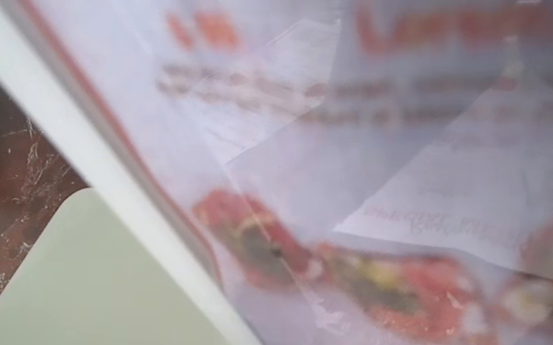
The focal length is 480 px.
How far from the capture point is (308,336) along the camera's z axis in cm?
7.1

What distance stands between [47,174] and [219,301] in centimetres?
28.6

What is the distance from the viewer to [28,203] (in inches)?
12.52

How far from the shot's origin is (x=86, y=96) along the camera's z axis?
0.165 ft

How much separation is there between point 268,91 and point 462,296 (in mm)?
26

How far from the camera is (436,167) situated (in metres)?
0.04

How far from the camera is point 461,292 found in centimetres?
4.4

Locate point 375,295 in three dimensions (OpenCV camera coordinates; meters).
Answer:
(0.011, 0.013, 0.052)

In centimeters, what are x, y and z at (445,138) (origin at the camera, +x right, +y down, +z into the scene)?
(1.1, -0.2, 3.3)

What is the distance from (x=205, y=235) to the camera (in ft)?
0.21

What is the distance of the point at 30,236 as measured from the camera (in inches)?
11.76

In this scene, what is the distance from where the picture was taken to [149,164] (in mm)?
55

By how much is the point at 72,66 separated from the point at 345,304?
0.04 meters

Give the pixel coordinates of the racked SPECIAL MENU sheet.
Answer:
[535, 138]
